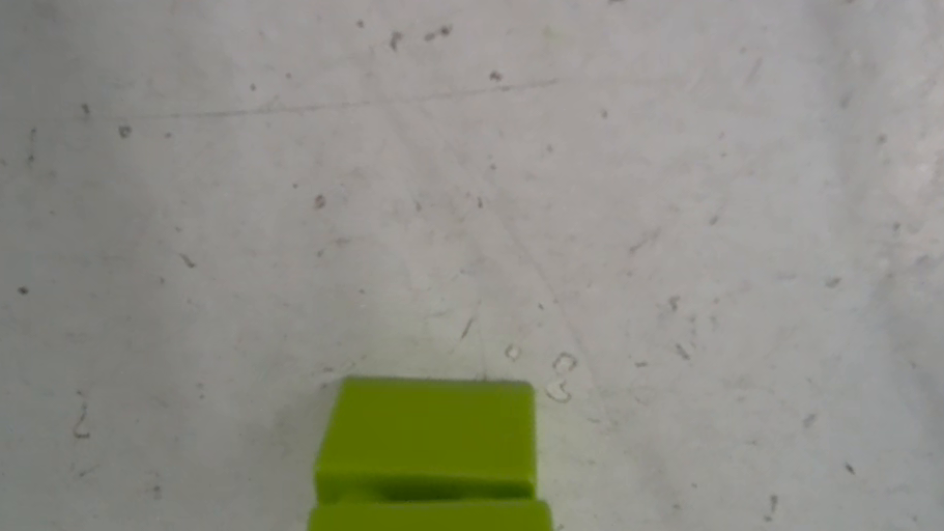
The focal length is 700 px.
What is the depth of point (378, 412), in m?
0.100
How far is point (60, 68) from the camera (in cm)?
9.0
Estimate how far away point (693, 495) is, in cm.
11.1
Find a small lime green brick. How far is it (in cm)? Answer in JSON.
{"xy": [420, 436], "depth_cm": 9.6}
